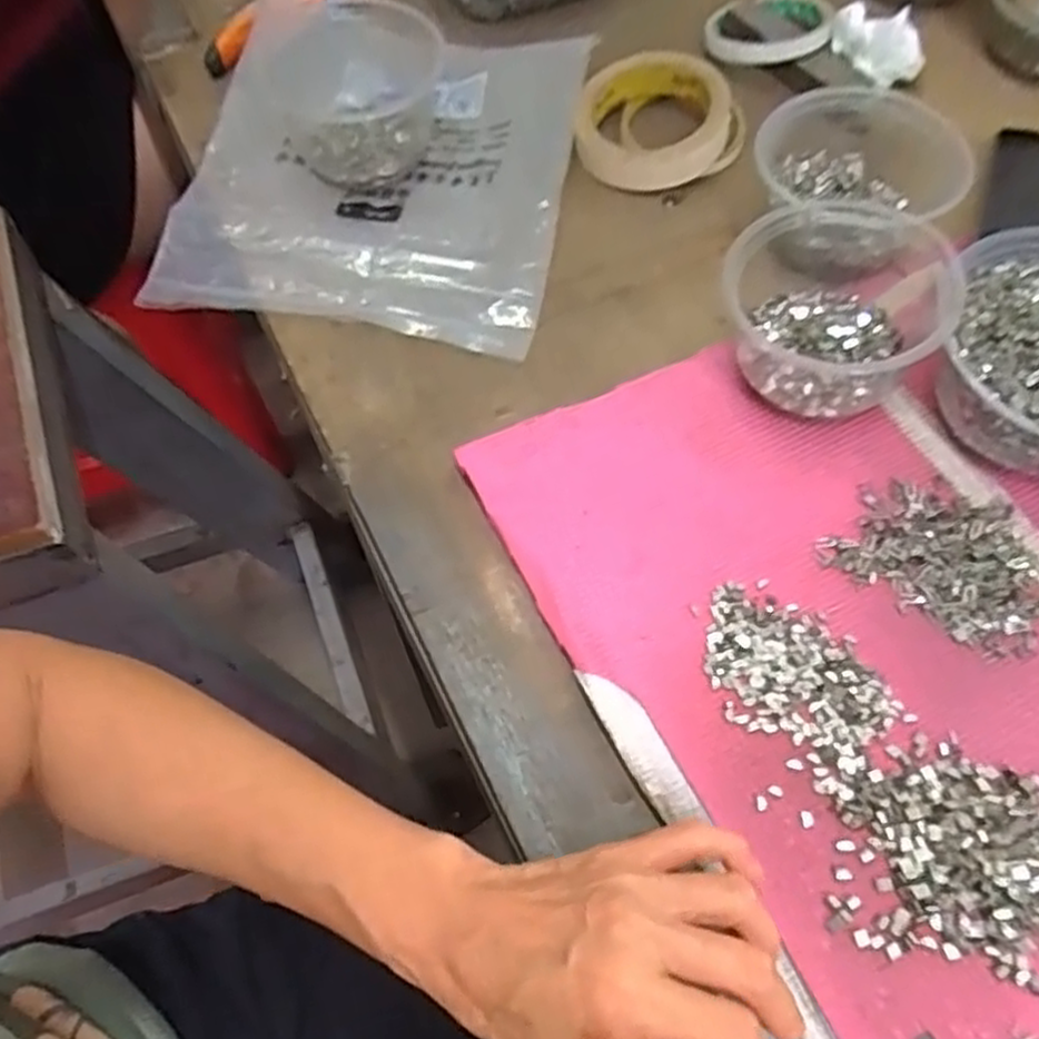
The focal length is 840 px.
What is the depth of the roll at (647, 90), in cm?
54.7
